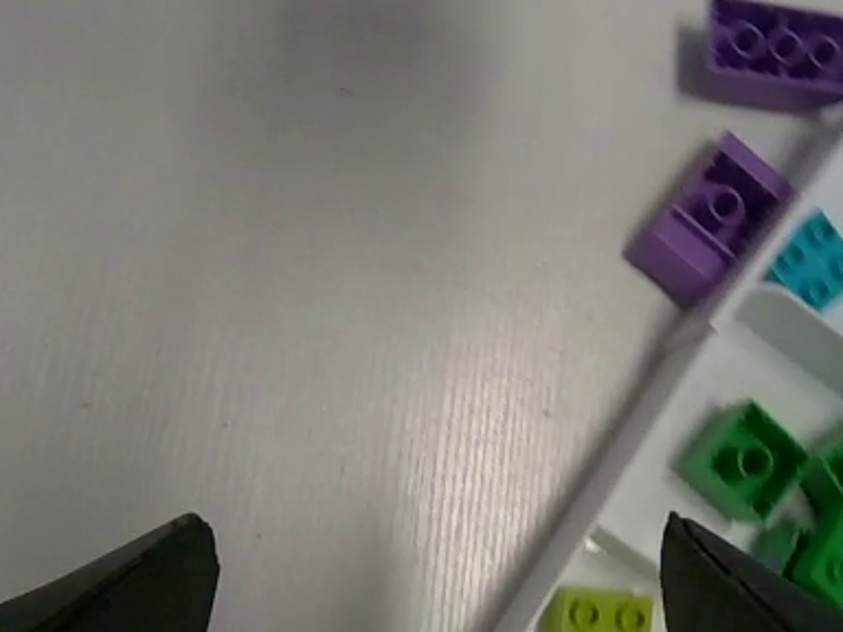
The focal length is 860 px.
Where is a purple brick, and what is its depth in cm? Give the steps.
Pixel: (782, 58)
Edges: (775, 108), (791, 8)
Span in the image = √((791 - 775)² + (108 - 8)²) = 101 px
True span ≈ 3.7 cm
Distance from the camera = focal length · true span / span in the image = 860 · 3.7 / 101 = 31.5 cm
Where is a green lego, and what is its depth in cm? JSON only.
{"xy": [596, 628], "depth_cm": 28.6}
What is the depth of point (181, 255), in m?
0.297
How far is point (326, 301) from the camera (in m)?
0.304
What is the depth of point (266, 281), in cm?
30.1
